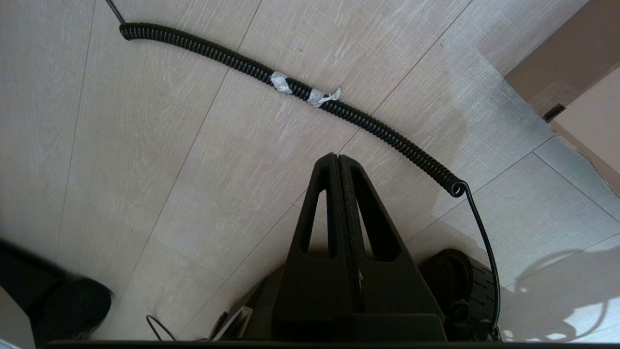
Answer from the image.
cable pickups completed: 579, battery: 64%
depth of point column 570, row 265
19.5 inches
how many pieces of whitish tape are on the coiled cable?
two
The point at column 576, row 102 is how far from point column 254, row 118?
15.1 inches
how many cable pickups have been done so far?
579 pickups
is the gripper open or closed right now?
it's closed
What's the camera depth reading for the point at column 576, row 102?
10.5 inches
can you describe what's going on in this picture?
the camera looks down past a black gripper at a pale wood-look floor. a dark coiled cable stretches across the floor, with bits of whitish tape stuck around its middle. there's something brown and flat at the right edge, and dark rounded shapes near the bottom.
